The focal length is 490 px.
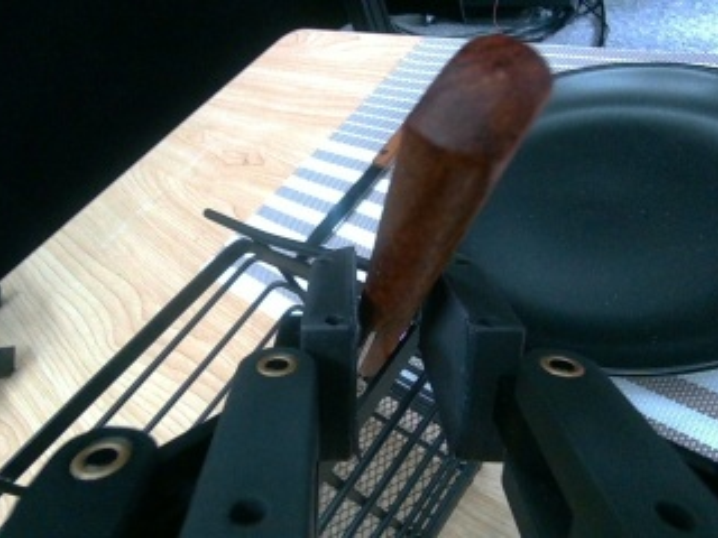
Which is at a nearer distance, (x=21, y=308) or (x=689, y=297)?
(x=689, y=297)

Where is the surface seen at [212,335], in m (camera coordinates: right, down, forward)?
(-0.095, 0.043, 0.312)

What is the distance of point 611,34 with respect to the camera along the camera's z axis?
1.329 m

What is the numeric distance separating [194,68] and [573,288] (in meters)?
1.135

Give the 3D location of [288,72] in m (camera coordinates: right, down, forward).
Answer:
(-0.074, -0.204, 0.504)

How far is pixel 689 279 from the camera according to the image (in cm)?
22.4

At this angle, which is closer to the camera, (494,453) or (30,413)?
(494,453)

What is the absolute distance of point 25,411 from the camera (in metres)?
0.327

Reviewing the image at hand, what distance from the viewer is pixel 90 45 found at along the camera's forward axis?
0.967 metres

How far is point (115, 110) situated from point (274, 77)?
0.716 metres

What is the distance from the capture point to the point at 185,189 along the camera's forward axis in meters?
0.432

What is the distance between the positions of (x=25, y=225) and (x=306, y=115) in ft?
2.858

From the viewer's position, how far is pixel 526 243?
10.44 inches

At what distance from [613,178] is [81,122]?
3.505 ft

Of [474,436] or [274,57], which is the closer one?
[474,436]

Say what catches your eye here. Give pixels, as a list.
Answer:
- wooden-handled utensil [447, 158]

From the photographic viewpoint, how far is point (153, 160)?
1.586 ft

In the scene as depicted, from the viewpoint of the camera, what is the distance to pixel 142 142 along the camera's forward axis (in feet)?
3.669
